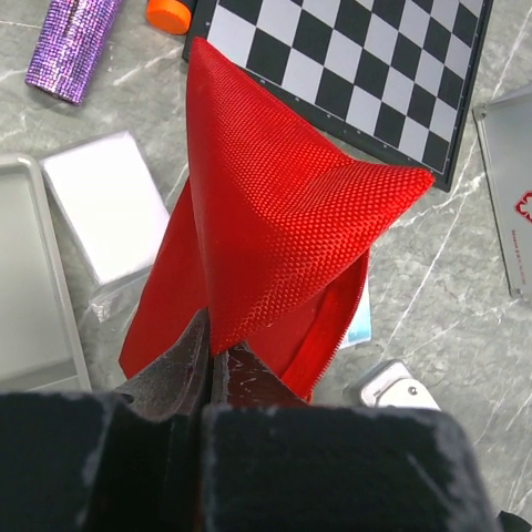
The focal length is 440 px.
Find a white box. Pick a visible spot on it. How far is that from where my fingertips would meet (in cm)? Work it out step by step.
Where the fingertips would meet: pixel (219, 320), depth: about 14.9 cm
White box: pixel (106, 204), depth: about 30.0 cm
Ahead = object depth - fingertip depth = 30.0 - 14.9 = 15.1 cm
Right of the fingertips: about -8.4 cm
Down from the fingertips: about -6.2 cm
Straight-line distance = sqrt(ahead^2 + right^2 + down^2) = sqrt(15.1^2 + (-8.4)^2 + (-6.2)^2) = 18.4 cm
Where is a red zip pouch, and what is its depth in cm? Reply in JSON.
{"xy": [272, 212], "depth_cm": 10.9}
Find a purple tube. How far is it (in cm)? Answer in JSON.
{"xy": [74, 45], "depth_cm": 26.7}
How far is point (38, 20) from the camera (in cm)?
29.2
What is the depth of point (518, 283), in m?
0.551
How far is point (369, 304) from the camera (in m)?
0.452
